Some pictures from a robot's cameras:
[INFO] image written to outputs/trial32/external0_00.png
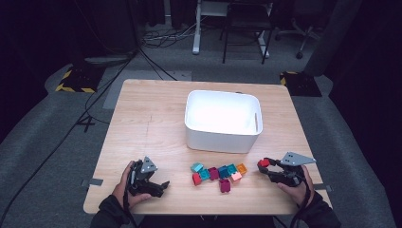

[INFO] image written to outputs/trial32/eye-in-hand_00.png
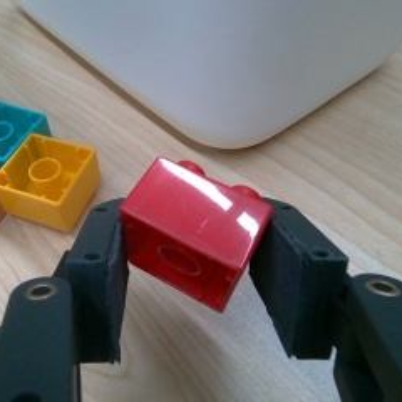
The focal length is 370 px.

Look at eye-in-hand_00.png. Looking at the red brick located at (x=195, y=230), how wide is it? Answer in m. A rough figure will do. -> Approximately 0.03 m.
